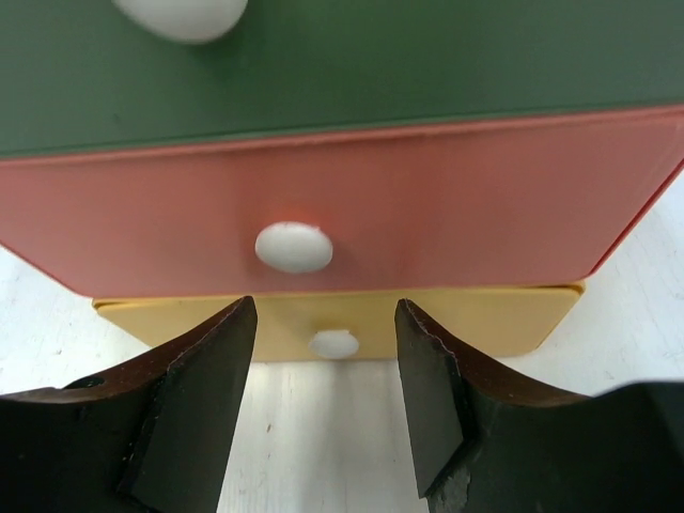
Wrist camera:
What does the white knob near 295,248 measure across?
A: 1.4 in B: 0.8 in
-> B: 0.8 in
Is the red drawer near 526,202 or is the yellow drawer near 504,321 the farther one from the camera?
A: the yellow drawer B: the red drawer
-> A: the yellow drawer
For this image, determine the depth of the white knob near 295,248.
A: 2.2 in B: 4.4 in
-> B: 4.4 in
